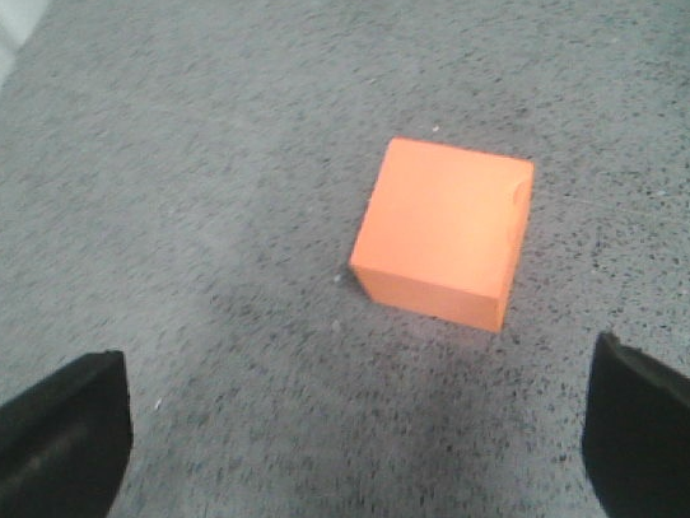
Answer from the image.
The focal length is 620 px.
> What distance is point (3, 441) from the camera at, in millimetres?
About 68 millimeters.
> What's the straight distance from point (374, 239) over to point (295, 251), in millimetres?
Close to 83 millimeters.
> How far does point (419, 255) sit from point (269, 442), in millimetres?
About 121 millimeters, straight-line.
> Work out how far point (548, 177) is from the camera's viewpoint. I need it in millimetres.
Point (548, 177) sits about 313 millimeters away.
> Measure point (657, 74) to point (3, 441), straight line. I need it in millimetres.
Roughly 338 millimeters in a straight line.
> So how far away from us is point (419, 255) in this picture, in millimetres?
Approximately 250 millimeters.
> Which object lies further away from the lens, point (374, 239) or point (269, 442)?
Point (269, 442).
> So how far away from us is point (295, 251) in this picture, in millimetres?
Approximately 330 millimeters.
